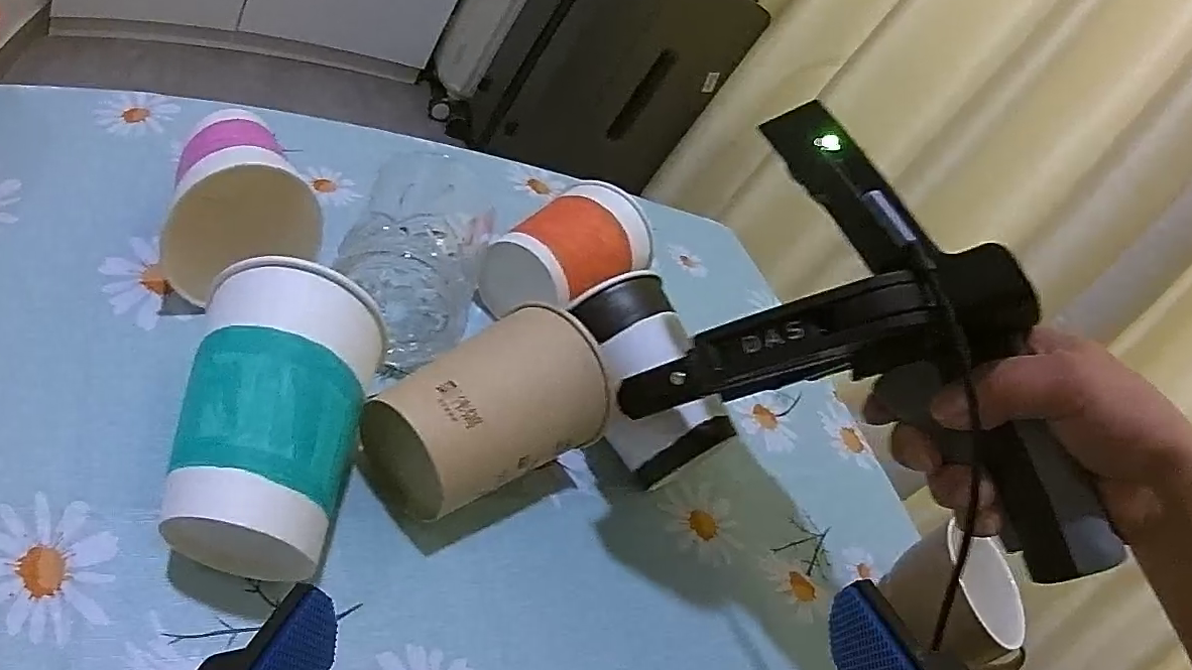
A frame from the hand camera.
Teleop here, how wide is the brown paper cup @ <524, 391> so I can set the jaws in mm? 54 millimetres
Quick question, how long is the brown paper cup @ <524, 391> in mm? 105 millimetres
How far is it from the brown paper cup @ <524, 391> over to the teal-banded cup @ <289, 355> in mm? 90 millimetres
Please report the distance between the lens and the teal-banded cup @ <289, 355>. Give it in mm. 177 millimetres
